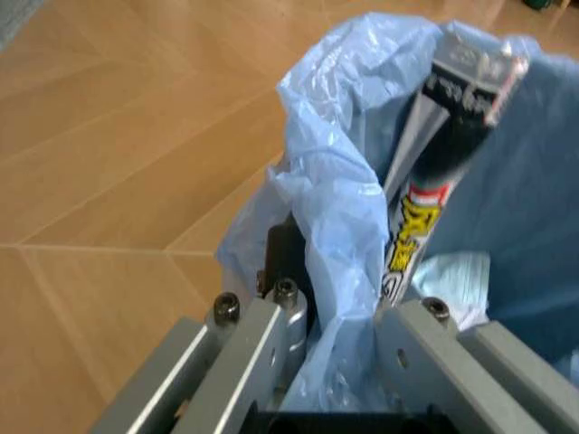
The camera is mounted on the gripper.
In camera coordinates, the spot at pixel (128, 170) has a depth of 0.533 m.
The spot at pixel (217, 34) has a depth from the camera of 0.838 m.
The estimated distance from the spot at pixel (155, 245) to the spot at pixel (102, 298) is 0.092 m.
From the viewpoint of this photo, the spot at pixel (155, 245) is 0.469 m away.
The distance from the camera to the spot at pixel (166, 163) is 0.558 m.
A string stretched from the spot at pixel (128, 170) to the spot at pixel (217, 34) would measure 0.458 m.
